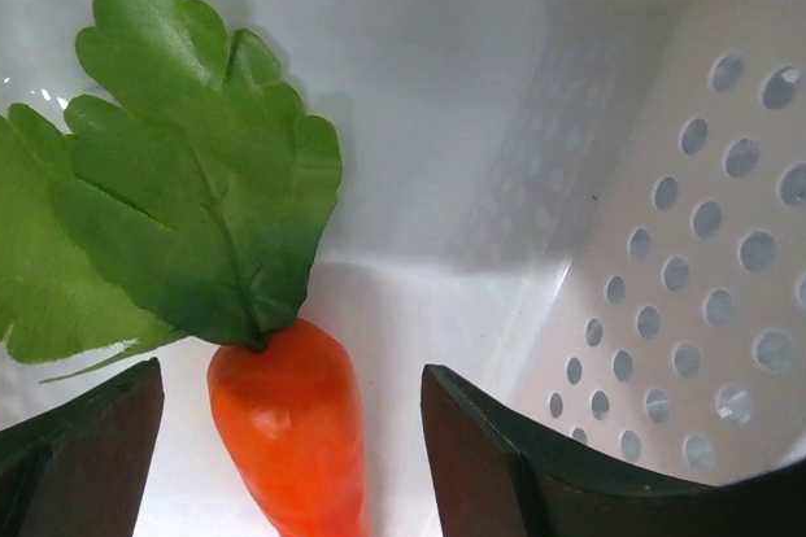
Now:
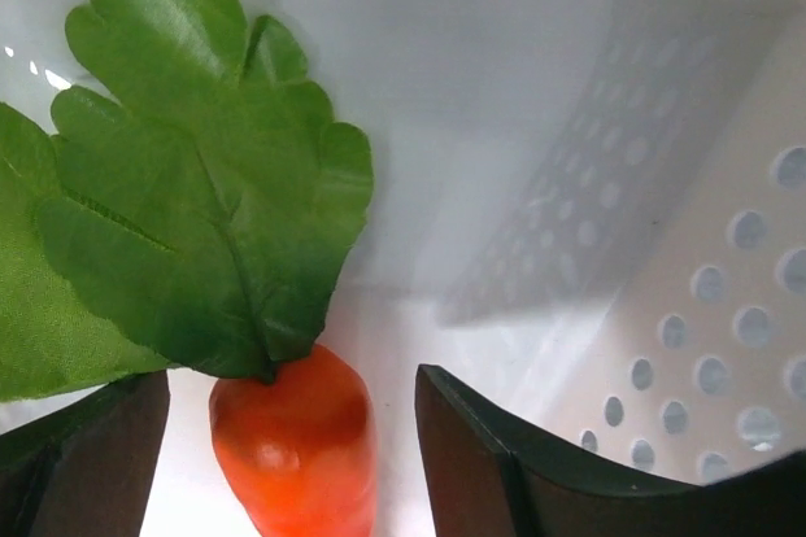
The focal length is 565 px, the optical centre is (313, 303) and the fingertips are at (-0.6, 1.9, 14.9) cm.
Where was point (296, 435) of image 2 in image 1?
[286, 399]
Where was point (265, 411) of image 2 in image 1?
[257, 376]
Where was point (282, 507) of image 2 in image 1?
[276, 468]
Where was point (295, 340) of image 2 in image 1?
[280, 311]
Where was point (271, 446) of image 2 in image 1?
[264, 409]
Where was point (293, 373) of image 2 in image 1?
[281, 341]
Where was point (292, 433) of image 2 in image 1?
[282, 398]
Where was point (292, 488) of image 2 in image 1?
[284, 450]
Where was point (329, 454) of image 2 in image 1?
[316, 413]
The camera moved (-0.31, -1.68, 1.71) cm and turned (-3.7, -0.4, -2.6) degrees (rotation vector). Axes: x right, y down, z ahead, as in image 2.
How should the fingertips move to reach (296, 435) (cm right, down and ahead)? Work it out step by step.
Same point in image 1: (286, 399)
Lens distortion: small
Corrected for the turn = (286, 399) rotated by (3.7, 0.4, 2.6) degrees = (287, 361)
Disparity in y = 361 - 435 = -74 px
Pixels from centre = 361 - 303 = 58 px
Depth = (focal length × move down - pixels from centre × move ahead) / disparity = (565 × (-1.68) - 58 × 1.71) / (-74) = (-949.2 - 99.18) / (-74) = -1048.38 / (-74) = 14.2 cm
Right of the camera = (x - centre x) × depth / focal length = (296 - 313) × 14.2 / 565 = -0.4 cm
Down from the camera = (y - centre y) × depth / focal length = (435 - 303) × 14.2 / 565 = 3.3 cm
Offset = (right, down, depth) - fingertips = (-0.4, 3.3, 14.2) - (-0.6, 1.9, 14.9) = (0.2, 1.4, -0.7) cm
Is that point where the fingertips would close? yes
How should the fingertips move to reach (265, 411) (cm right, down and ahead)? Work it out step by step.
Same point in image 1: (257, 376)
Lens distortion: small
Corrected for the turn = (257, 376) rotated by (3.7, 0.4, 2.6) degrees = (259, 337)
Disparity in y = 337 - 411 = -74 px
Pixels from centre = 337 - 303 = 34 px
Depth = (focal length × move down - pixels from centre × move ahead) / disparity = (565 × (-1.68) - 34 × 1.71) / (-74) = (-949.2 - 58.14) / (-74) = -1007.34 / (-74) = 13.6 cm
Right of the camera = (x - centre x) × depth / focal length = (265 - 313) × 13.6 / 565 = -1.2 cm
Down from the camera = (y - centre y) × depth / focal length = (411 - 303) × 13.6 / 565 = 2.6 cm
Offset = (right, down, depth) - fingertips = (-1.2, 2.6, 13.6) - (-0.6, 1.9, 14.9) = (-0.6, 0.7, -1.3) cm
Is that point where the fingertips would close? yes
